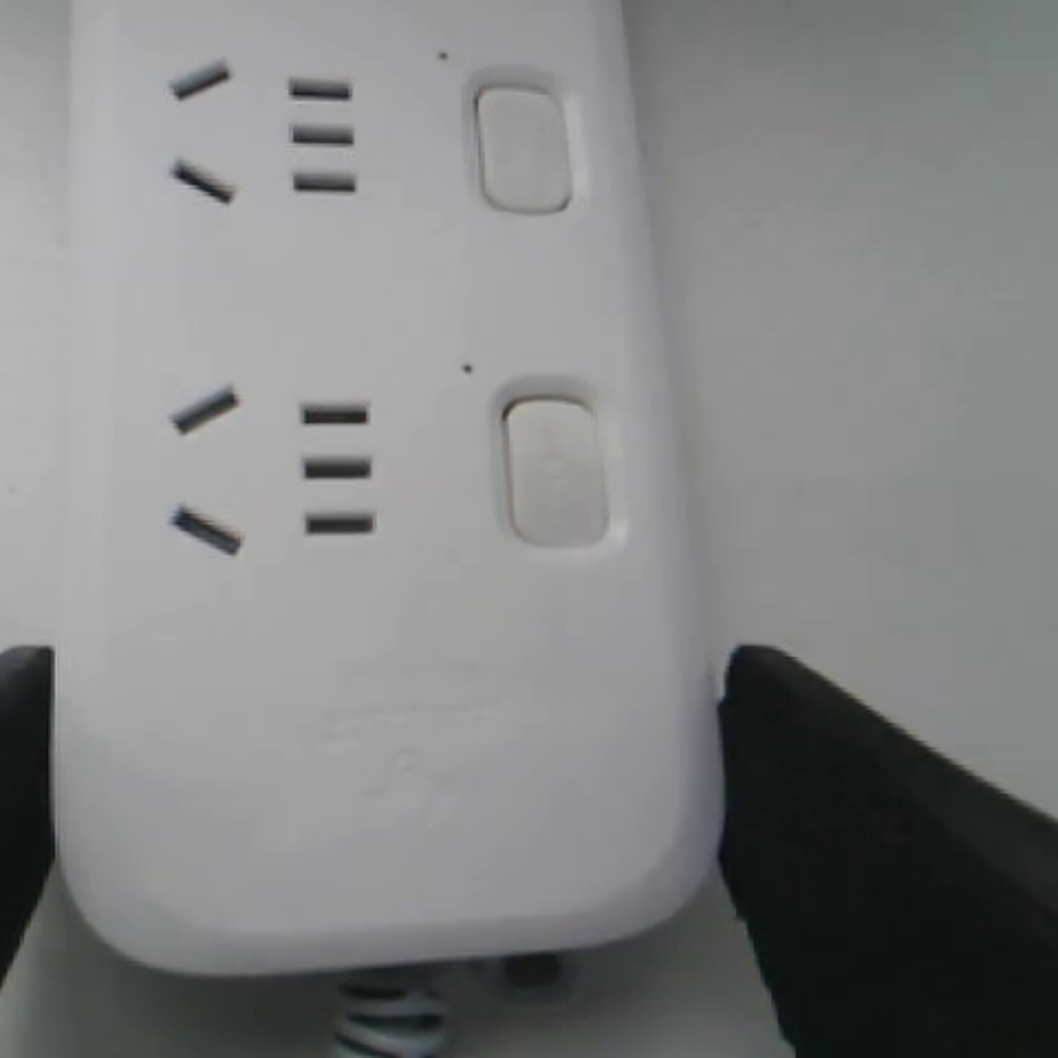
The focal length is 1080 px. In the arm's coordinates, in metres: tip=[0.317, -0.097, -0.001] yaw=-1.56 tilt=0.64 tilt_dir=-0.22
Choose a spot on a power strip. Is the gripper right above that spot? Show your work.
Power strip: pixel (386, 695)
Where the gripper would land: (401, 769)
Error right in the picture ≈ -0.003 m
Error up in the picture ≈ 0.008 m
Picture right, in the arm's axes = (cos(yaw), sin(yaw)) = (cos(-1.56), sin(-1.56)) = (0.011, -1.000)
Picture up, in the arm's axes = (-sin(yaw), cos(yaw)) = (1.000, 0.011)
Move = error right × picture right + error up × picture up = -0.003 × (0.011, -1.000) + 0.008 × (1.000, 0.011) = (0.008, 0.003) m
Target = tip + move = (0.317, -0.097) + (0.008, 0.003) = (0.325, -0.094) m
Length of the move = √(0.008² + 0.003²) = 0.009 m
Lined up (within 0.02 m)? 0.009 < 0.02, so yes
